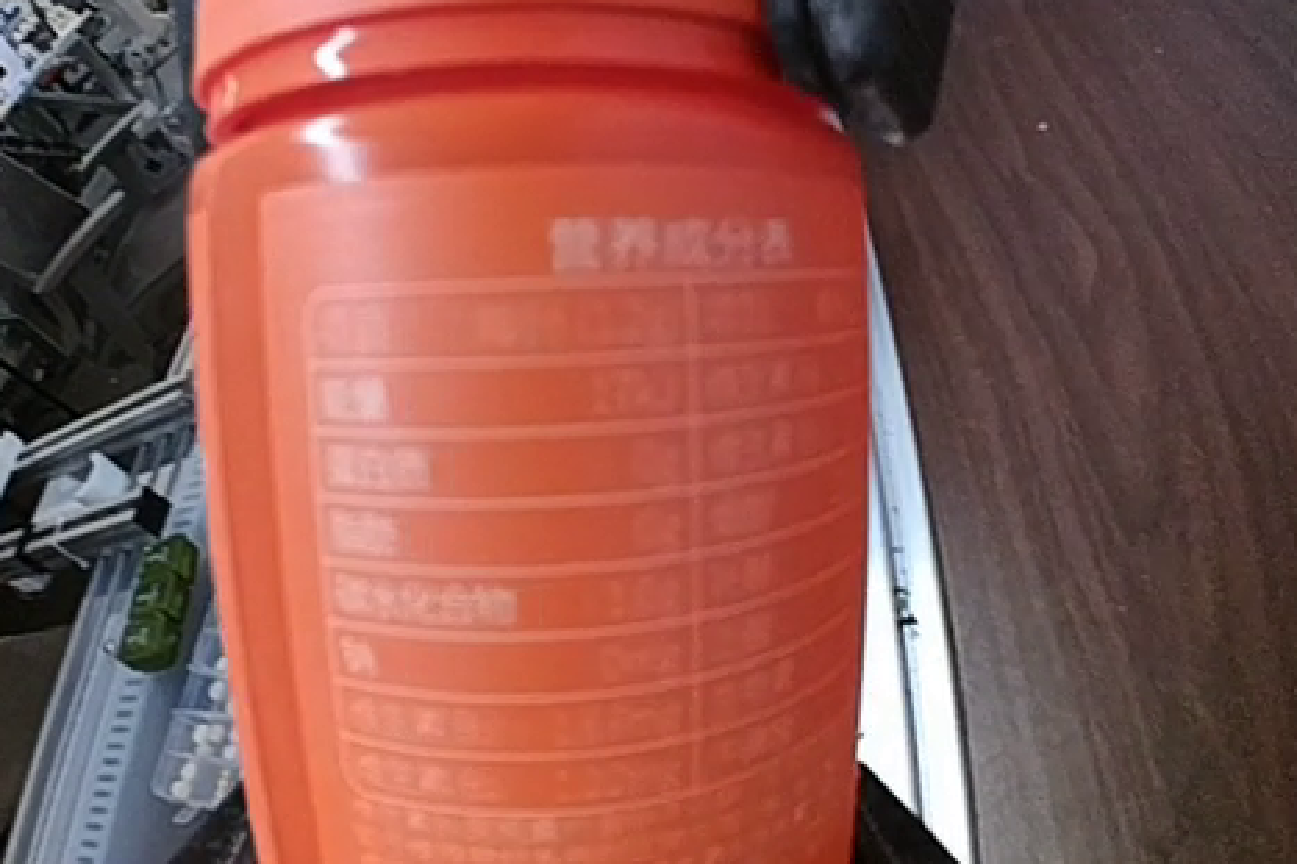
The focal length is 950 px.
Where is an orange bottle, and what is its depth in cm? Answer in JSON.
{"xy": [529, 234], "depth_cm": 4.8}
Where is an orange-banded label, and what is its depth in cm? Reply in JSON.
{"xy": [567, 393], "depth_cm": 4.9}
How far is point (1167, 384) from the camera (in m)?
0.307
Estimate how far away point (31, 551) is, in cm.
67.9
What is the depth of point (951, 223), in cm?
42.0
